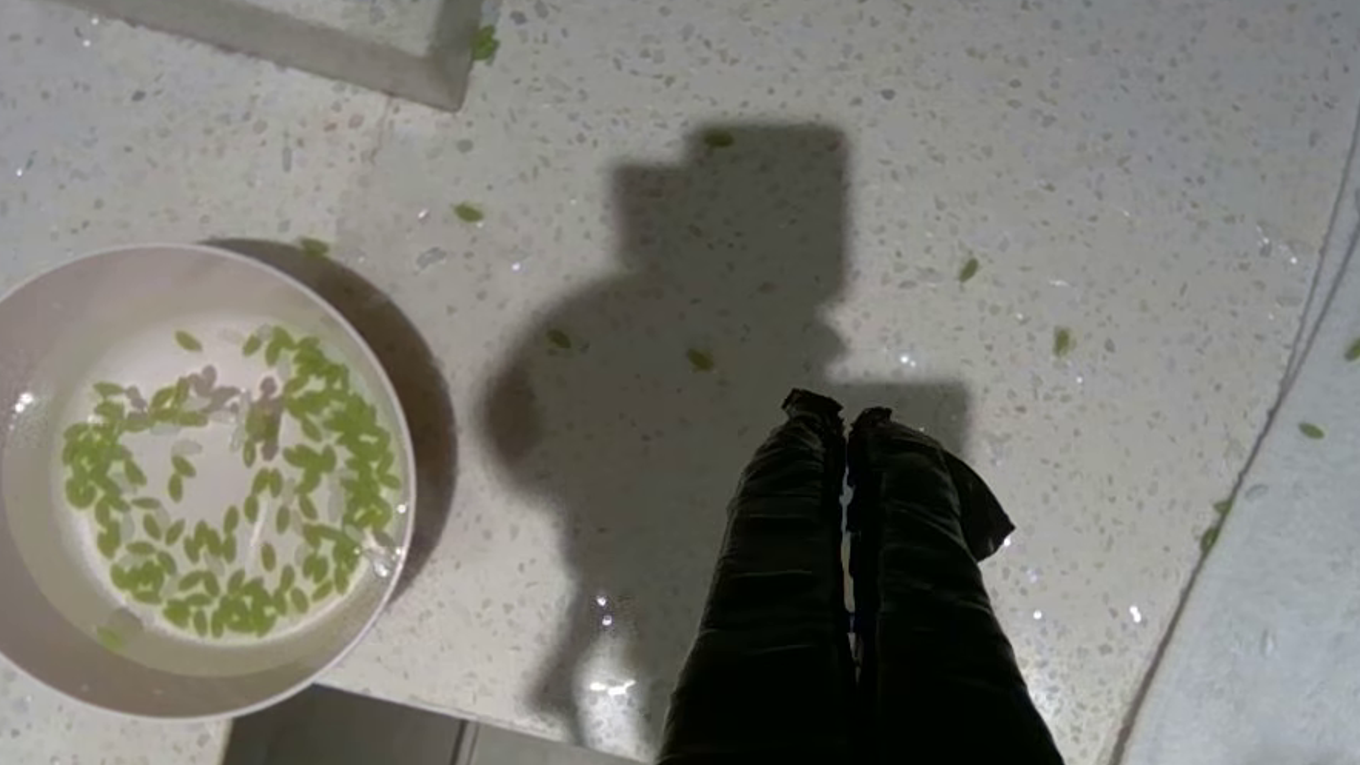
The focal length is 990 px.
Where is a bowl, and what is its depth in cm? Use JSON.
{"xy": [165, 496], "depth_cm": 29.3}
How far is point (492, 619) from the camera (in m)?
0.316
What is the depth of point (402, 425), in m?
0.272
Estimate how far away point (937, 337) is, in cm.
32.9
